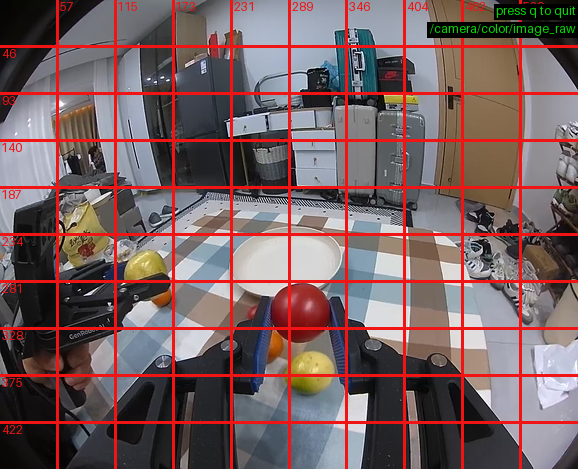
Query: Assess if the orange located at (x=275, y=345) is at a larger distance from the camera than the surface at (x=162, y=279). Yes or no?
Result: yes
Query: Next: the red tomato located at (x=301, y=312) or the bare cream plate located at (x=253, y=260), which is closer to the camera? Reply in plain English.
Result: That would be the red tomato.
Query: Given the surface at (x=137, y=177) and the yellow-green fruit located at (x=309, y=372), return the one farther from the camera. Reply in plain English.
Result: The surface at (x=137, y=177) is deeper.
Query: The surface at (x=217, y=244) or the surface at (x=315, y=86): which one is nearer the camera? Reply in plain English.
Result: Should be the surface at (x=217, y=244).
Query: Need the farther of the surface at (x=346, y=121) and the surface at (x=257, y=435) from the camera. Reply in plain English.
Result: That's the surface at (x=346, y=121).
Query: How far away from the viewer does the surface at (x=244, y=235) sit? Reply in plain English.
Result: Around 0.577 meters.
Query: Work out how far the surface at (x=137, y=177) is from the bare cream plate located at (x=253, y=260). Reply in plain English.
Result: About 4.075 meters apart.
